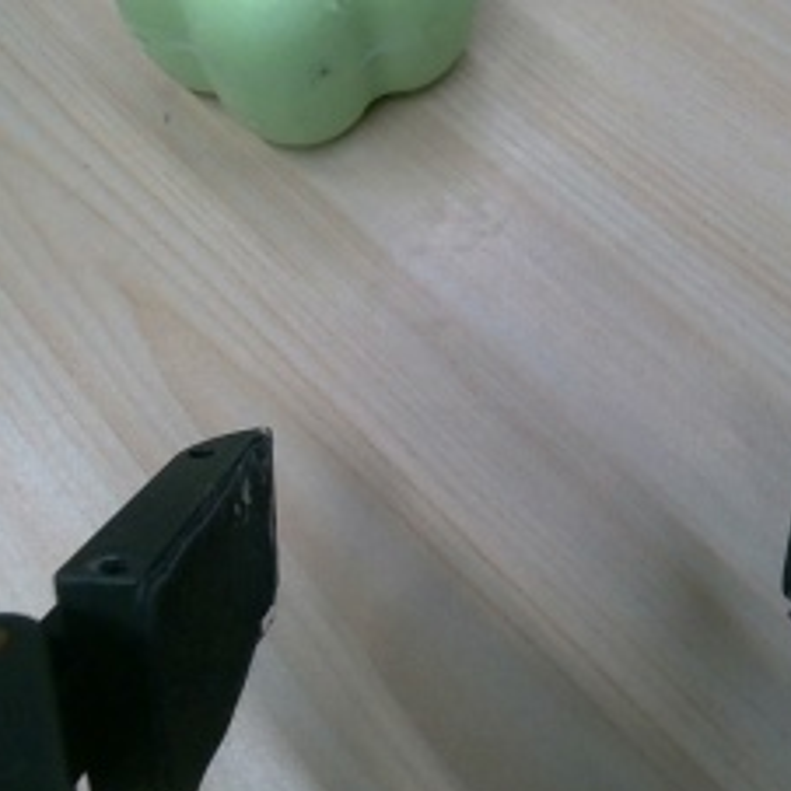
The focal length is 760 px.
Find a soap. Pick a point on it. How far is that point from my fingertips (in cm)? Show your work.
Where the fingertips would meet: pixel (517, 463), depth: about 11.2 cm
Soap: pixel (302, 54), depth: about 12.2 cm
Ahead = object depth - fingertip depth = 12.2 - 11.2 = 1.0 cm
Right of the fingertips: about -3.4 cm
Down from the fingertips: about -6.5 cm
Distance = sqrt(ahead^2 + right^2 + down^2) = sqrt(1.0^2 + (-3.4)^2 + (-6.5)^2) = 7.4 cm
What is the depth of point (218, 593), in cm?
7.6
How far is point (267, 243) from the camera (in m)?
0.143
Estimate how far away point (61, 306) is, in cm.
14.2
